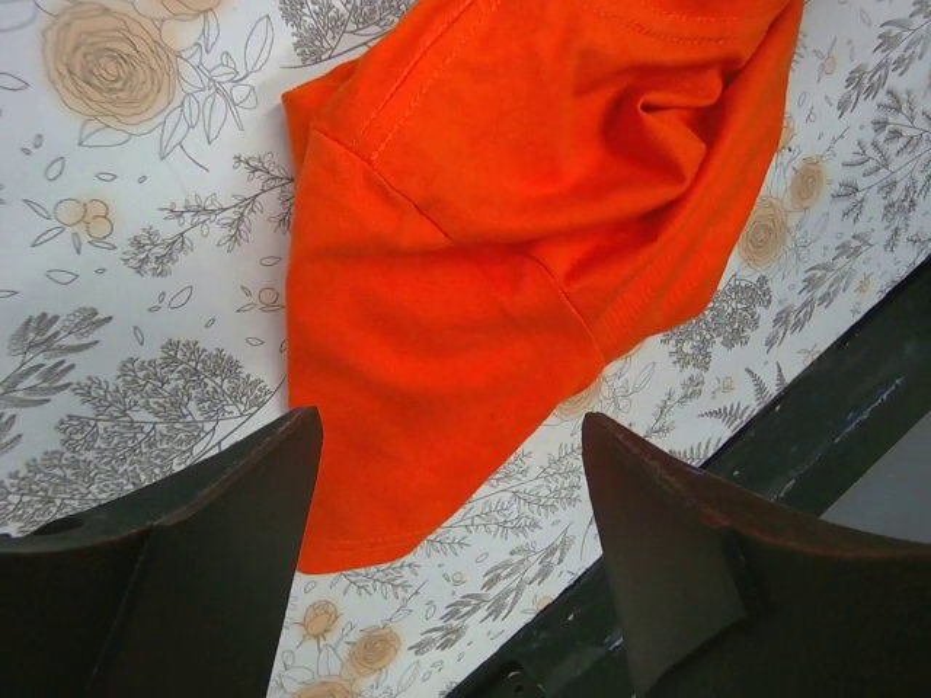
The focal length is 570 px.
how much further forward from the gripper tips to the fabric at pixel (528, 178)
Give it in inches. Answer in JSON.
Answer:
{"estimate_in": 4.1}
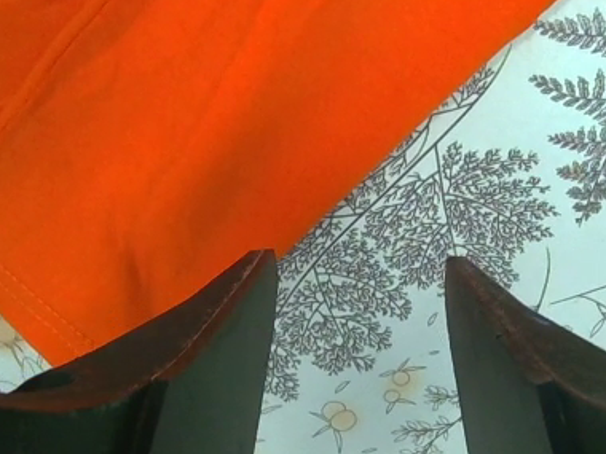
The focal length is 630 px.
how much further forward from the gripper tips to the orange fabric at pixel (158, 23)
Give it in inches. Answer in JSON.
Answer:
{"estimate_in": 3.2}
